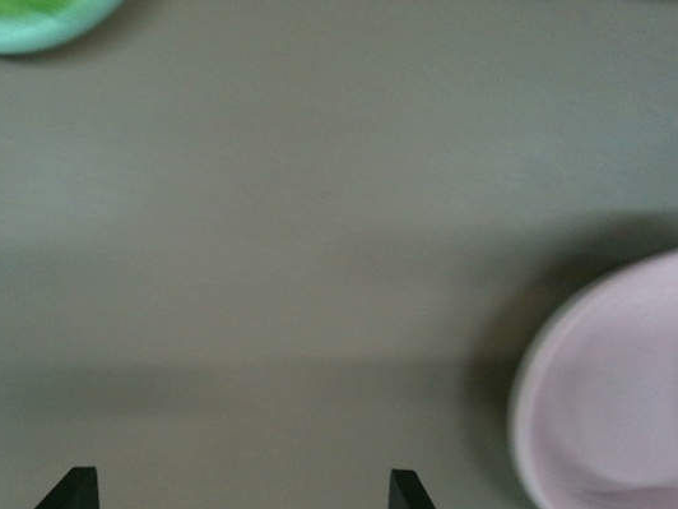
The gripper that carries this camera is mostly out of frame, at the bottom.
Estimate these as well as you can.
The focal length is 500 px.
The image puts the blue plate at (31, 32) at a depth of 0.274 metres.
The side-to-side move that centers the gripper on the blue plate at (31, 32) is 0.126 metres to the left.
